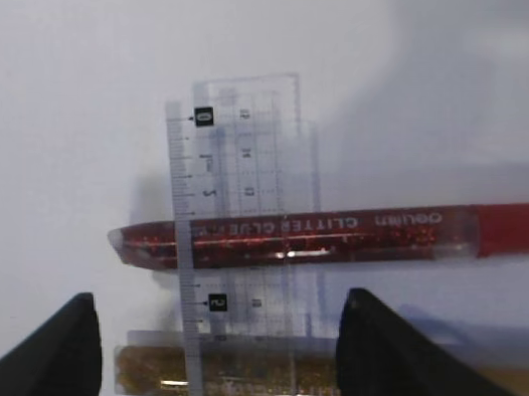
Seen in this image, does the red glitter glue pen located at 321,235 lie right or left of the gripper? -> right
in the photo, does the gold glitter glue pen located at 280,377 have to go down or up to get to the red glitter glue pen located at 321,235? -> up
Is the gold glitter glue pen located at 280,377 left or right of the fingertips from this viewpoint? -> right
